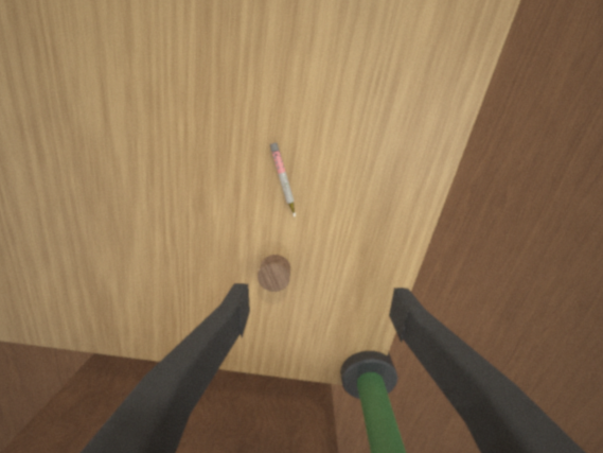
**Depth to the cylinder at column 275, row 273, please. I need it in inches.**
Approx. 13.1 inches

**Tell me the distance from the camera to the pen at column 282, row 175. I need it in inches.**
Approx. 12.1 inches

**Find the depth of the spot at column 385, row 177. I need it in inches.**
Approx. 12.4 inches

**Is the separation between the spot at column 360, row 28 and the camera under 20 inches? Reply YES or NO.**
YES

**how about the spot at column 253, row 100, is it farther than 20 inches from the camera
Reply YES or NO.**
NO

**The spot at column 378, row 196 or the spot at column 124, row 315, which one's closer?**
The spot at column 378, row 196

